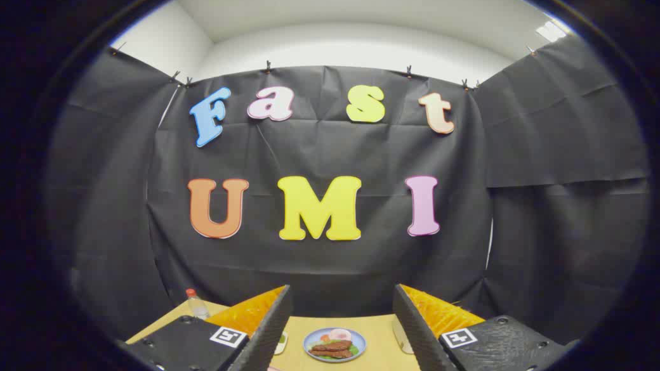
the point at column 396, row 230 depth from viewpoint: 82.6 cm.
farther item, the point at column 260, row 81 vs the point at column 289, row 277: The point at column 260, row 81.
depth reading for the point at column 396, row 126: 94.3 cm.
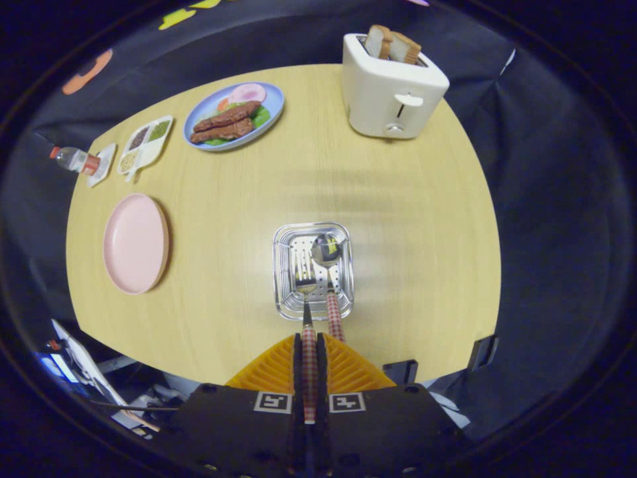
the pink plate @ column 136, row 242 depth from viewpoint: 29.9 cm.
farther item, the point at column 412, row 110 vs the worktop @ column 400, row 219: The worktop @ column 400, row 219.
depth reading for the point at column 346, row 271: 29.1 cm.
